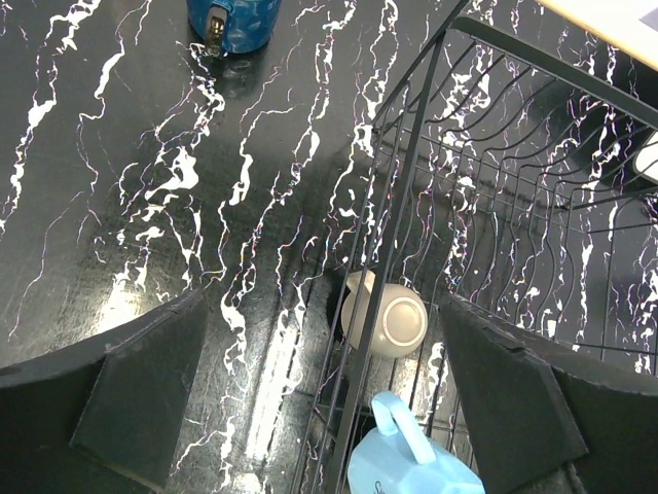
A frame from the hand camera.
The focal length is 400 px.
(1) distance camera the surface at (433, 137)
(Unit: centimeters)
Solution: 45.3 cm
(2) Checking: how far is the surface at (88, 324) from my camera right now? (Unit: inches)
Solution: 12.9 in
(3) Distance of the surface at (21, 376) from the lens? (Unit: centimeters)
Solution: 6.9 cm
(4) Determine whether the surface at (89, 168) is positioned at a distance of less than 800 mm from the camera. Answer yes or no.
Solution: yes
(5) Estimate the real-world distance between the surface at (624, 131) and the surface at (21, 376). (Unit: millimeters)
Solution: 690 mm
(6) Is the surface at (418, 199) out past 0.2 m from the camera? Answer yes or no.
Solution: yes
